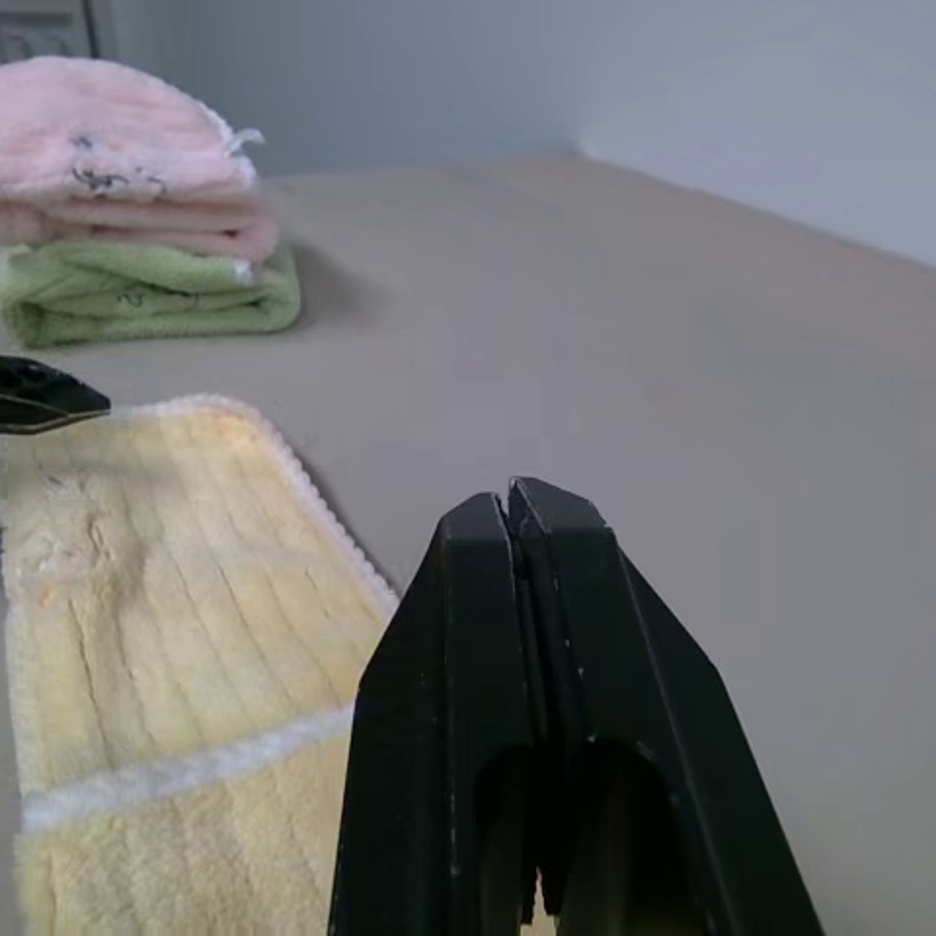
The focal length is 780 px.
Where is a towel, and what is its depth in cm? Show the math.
Position in the image: (61, 293)
Endpoints: (142, 246), (148, 336)
Apparent span = √((148 - 142)² + (336 - 246)²) = 90 px
Real span ≈ 5.0 cm
Depth = focal length × real span / apparent span = 780 × 5.0 / 90 = 43.3 cm
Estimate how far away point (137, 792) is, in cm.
18.8
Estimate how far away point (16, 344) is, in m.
0.424
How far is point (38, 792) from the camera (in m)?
0.189
